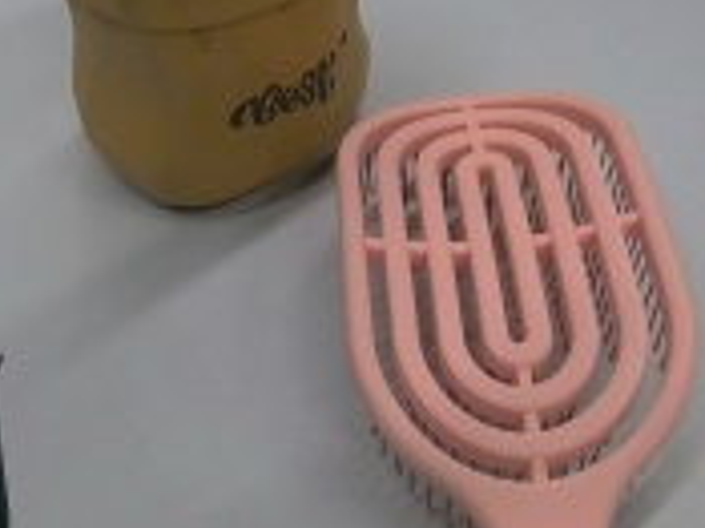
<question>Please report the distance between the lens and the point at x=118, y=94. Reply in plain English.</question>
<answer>The point at x=118, y=94 lies at roughly 22.6 centimeters from the camera.</answer>
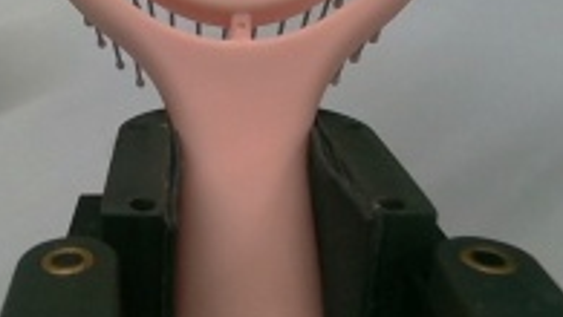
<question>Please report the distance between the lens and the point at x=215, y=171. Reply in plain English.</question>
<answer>The point at x=215, y=171 lies at roughly 8.3 centimeters from the camera.</answer>
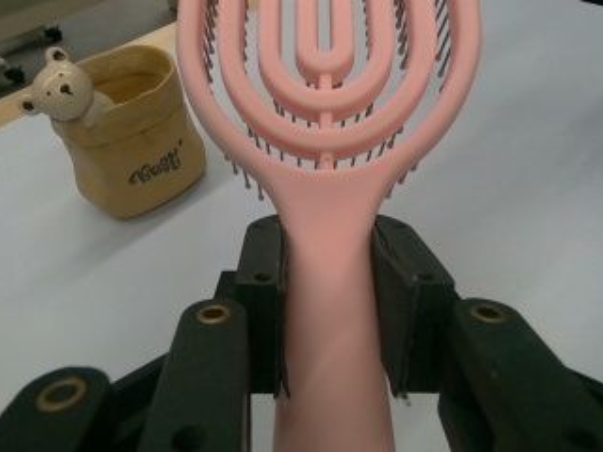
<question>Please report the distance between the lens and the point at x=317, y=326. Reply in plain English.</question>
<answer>The point at x=317, y=326 lies at roughly 7.7 centimeters from the camera.</answer>
